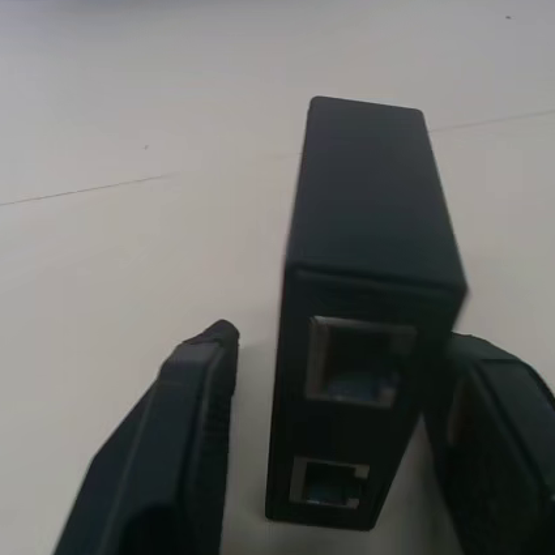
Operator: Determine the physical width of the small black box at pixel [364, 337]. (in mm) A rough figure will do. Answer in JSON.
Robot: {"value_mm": 22}
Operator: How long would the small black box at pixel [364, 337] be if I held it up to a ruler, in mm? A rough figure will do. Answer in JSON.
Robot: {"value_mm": 78}
